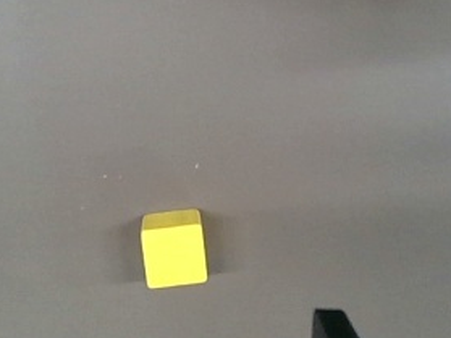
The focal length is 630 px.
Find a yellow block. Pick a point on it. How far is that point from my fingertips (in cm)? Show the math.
Where the fingertips would meet: pixel (134, 324), depth ≈ 16.4 cm
Yellow block: pixel (173, 235), depth ≈ 50.2 cm
Ahead = object depth − fingertip depth = 50.2 − 16.4 = 33.8 cm
Right of the fingertips ≈ 0.9 cm
Down from the fingertips ≈ 5.2 cm
Total distance = √(ahead² + right² + down²) = √(33.8² + 0.9² + 5.2²) = 34.2 cm
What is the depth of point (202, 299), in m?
0.56
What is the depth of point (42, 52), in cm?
53.5
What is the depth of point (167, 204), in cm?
54.9
